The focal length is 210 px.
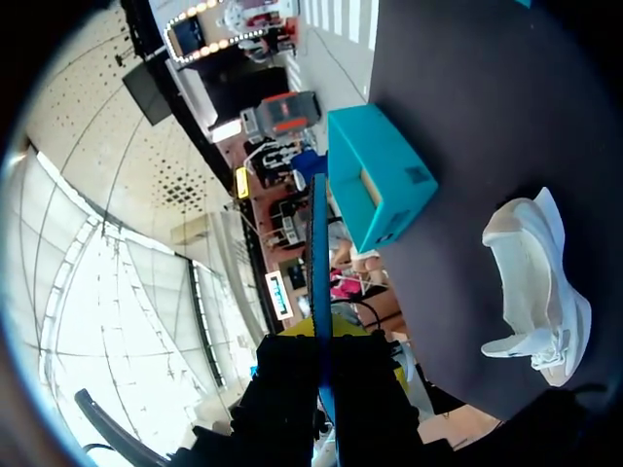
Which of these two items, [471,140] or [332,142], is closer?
[471,140]

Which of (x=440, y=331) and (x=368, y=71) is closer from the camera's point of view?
(x=440, y=331)

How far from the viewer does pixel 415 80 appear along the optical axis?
11.16 inches

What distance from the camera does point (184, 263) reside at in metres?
5.257

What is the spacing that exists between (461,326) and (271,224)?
6.982 metres

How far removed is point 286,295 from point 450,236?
6914 mm

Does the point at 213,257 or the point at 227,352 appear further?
the point at 213,257

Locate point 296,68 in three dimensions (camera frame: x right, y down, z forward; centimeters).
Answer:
(-67.1, -401.9, 354.5)

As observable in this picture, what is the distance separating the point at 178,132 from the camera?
14.706 ft

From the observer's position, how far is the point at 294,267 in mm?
7075

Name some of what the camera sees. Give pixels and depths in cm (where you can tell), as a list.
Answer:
- shoe [535,282]
- insole [320,244]
- teal box [380,186]: 36.4 cm

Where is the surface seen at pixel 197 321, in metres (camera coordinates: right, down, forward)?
(-3.698, 2.377, 4.752)

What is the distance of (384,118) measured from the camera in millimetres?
440

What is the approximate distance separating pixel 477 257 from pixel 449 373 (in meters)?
0.478

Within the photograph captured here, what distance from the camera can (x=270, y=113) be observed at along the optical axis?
316.4cm

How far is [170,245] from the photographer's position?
15.780 feet

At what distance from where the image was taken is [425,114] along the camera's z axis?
12.27 inches

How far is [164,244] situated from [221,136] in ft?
11.980
